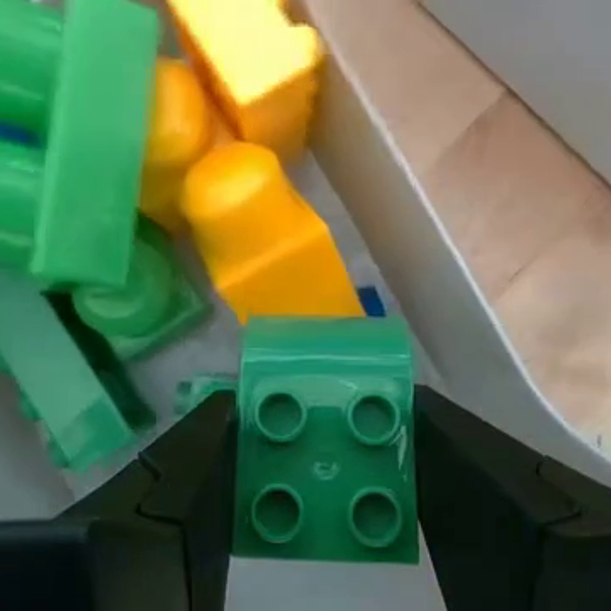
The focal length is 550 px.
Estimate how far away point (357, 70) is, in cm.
18.7
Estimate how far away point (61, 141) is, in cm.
11.1
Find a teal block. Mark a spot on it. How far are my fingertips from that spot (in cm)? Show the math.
Where the fingertips would meet: at (320, 407), depth: about 11.0 cm
Teal block: at (326, 375), depth: about 9.5 cm
Ahead = object depth - fingertip depth = 9.5 - 11.0 = -1.5 cm
Right of the fingertips: about 0.0 cm
Down from the fingertips: about -0.8 cm
Total distance = sqrt(ahead^2 + right^2 + down^2) = sqrt((-1.5)^2 + 0.0^2 + (-0.8)^2) = 1.7 cm
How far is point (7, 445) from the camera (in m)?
0.150
